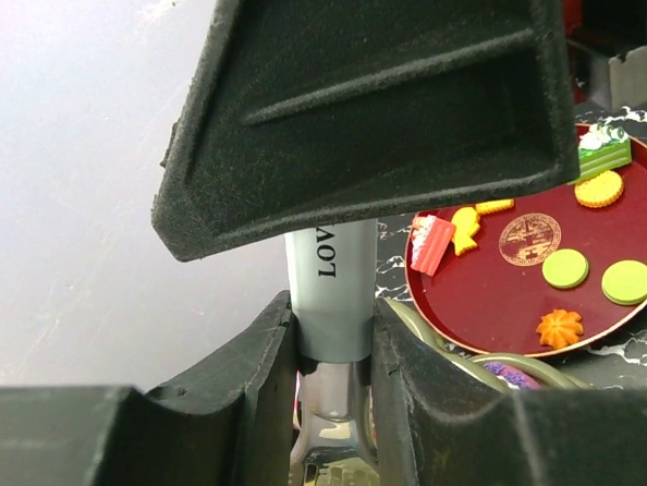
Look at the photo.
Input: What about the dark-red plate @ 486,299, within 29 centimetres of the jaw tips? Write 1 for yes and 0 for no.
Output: 0
